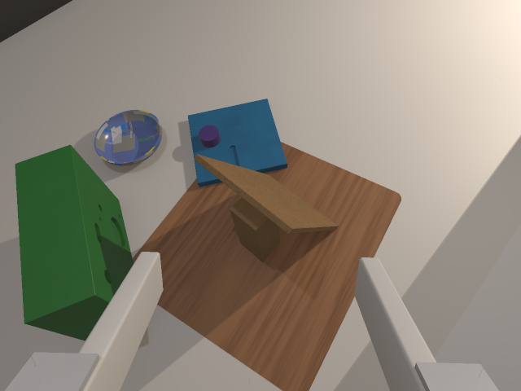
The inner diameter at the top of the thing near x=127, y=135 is 105 millimetres.
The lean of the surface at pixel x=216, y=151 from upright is 90 deg.
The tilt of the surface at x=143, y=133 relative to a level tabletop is 0 deg.
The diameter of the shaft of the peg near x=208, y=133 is 32 millimetres.
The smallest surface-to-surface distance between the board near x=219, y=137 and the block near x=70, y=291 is 121 millimetres.
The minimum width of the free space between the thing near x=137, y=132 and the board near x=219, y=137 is 44 millimetres.
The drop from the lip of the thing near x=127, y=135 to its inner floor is 23 millimetres.
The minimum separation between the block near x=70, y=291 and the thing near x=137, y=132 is 50 millimetres.
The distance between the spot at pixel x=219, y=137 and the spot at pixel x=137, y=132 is 150 millimetres.
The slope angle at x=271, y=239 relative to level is 90 deg.
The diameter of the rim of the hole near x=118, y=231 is 43 millimetres.
